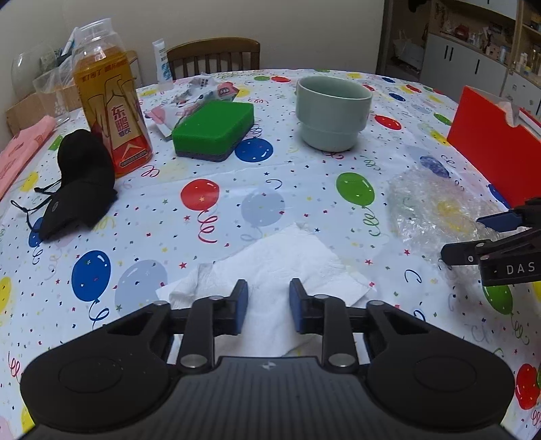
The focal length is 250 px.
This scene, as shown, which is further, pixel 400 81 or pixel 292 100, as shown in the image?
pixel 400 81

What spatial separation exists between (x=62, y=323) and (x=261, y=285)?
0.17 m

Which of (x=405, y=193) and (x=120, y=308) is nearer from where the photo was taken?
(x=120, y=308)

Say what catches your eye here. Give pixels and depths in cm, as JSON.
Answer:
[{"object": "pale green ceramic cup", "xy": [333, 113], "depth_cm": 24.0}, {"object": "green sponge", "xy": [215, 130], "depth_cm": 26.2}, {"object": "white tissue", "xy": [271, 274], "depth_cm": 17.6}, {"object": "black mask", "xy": [81, 190], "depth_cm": 20.7}]

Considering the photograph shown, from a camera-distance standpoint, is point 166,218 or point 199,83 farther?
point 199,83

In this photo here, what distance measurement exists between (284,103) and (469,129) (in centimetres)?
31.1

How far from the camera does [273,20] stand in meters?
0.91

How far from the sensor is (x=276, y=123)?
1.110 feet

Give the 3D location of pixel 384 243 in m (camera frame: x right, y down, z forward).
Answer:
(0.098, 0.015, 0.197)

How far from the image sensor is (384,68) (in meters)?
2.49

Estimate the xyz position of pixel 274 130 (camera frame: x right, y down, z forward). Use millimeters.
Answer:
(9, -128, 323)

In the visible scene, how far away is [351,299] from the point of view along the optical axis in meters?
0.16

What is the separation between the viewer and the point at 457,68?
1468 millimetres

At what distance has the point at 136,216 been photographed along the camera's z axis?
0.22 metres

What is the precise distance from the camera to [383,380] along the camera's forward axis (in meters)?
0.05

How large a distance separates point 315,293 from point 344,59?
1.41 m

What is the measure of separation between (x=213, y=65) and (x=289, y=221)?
1149 millimetres

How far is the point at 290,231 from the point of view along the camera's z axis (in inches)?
7.98
